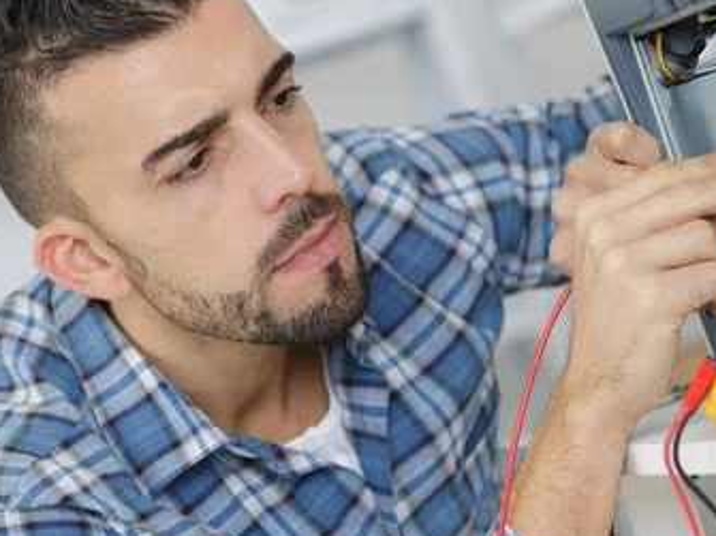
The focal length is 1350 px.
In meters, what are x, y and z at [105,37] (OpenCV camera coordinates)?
(-0.22, -0.20, 1.19)

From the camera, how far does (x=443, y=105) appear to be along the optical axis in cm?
190

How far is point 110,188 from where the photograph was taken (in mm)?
1240

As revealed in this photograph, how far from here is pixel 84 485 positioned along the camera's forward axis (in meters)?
1.15

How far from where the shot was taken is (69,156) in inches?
49.3

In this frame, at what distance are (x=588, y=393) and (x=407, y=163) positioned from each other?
635mm

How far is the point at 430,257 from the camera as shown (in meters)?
1.42

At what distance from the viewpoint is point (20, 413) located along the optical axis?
1.20 m

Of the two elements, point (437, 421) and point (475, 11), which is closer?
point (437, 421)

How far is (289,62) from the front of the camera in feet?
4.05

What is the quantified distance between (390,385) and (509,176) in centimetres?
28

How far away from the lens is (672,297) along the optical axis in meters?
0.83

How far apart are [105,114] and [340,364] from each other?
0.35 meters

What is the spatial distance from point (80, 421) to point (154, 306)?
143mm

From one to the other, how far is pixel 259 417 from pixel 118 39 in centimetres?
41

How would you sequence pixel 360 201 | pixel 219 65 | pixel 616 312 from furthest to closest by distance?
pixel 360 201
pixel 219 65
pixel 616 312

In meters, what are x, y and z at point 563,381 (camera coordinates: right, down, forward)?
(0.14, 0.08, 0.90)

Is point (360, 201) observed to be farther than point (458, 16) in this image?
No

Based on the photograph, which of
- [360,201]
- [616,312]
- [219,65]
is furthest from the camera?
[360,201]

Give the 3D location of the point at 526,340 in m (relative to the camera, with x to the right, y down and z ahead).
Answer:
(0.23, 0.10, 1.83)

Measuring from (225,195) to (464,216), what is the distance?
32 cm

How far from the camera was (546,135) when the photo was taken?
4.77 ft

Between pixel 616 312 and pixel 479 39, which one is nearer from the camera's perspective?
pixel 616 312
